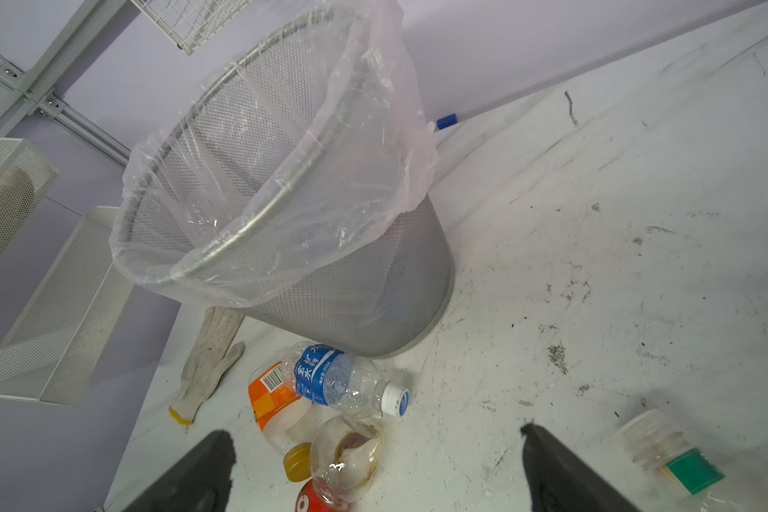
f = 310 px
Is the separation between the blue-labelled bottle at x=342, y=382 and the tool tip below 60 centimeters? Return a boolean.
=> true
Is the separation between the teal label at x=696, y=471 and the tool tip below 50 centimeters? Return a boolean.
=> true
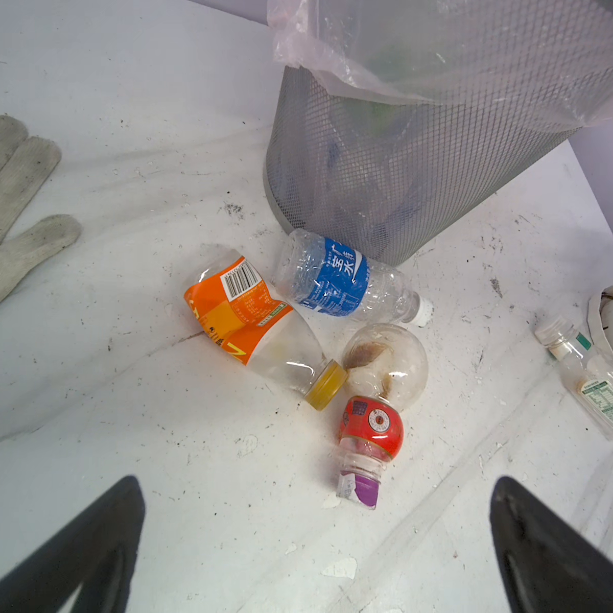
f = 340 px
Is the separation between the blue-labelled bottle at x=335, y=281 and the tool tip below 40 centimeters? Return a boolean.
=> true
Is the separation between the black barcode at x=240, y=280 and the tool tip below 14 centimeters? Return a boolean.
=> false
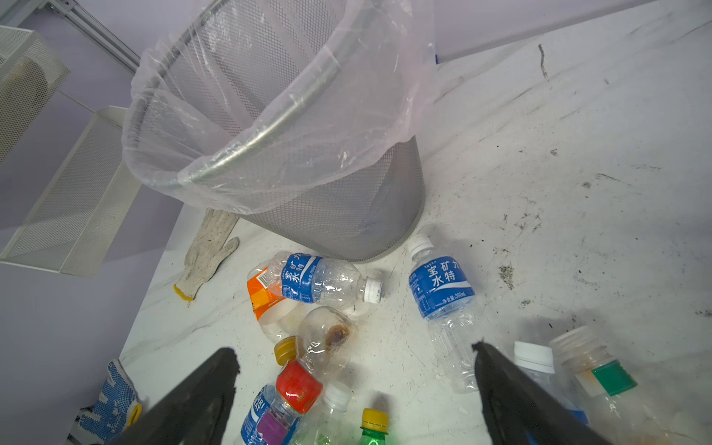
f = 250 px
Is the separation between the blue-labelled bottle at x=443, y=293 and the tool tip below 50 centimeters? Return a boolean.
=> true
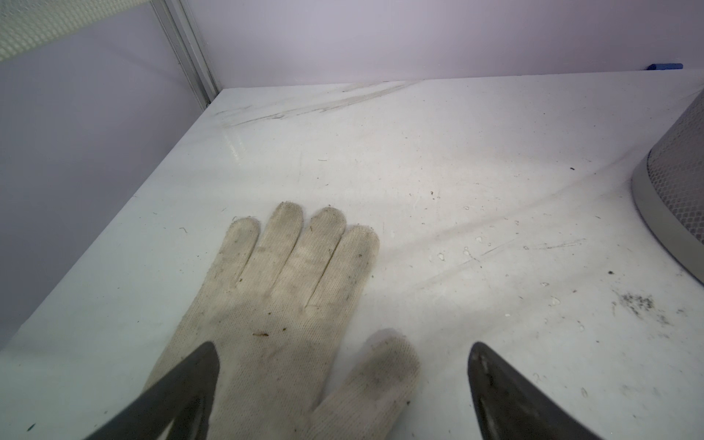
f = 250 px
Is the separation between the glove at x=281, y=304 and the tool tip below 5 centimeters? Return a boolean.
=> false
